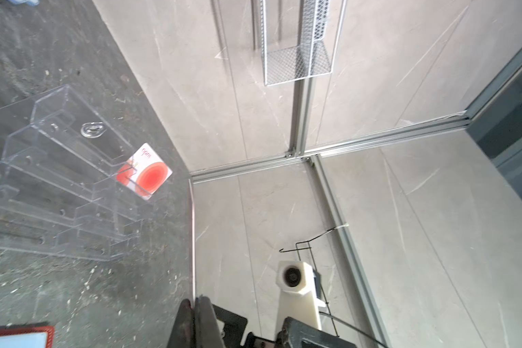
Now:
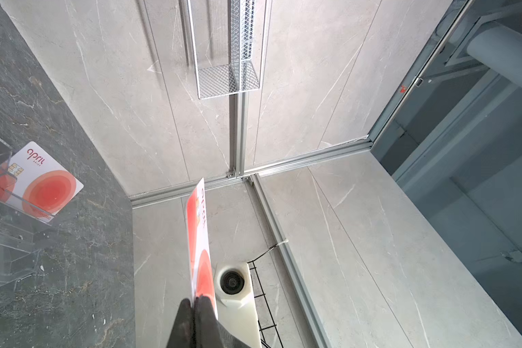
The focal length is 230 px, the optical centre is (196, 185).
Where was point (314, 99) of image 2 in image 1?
[395, 74]
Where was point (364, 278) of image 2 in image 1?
[435, 271]
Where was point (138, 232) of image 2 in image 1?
[198, 205]
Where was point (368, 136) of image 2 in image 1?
[465, 112]
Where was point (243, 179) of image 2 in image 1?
[302, 159]
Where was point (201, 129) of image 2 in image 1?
[263, 110]
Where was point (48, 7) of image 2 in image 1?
[134, 11]
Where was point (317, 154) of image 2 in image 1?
[394, 133]
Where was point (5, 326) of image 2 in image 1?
[119, 270]
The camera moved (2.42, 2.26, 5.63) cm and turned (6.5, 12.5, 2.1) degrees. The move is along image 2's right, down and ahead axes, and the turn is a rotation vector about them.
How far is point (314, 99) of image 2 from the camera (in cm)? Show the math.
In image 1: (395, 74)
Lens distortion: small, but non-square pixels can throw off triangulation
Depth ≈ 69.0 cm
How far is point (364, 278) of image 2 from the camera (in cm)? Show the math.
In image 1: (435, 271)
Lens distortion: small, but non-square pixels can throw off triangulation
Depth ≈ 66.0 cm
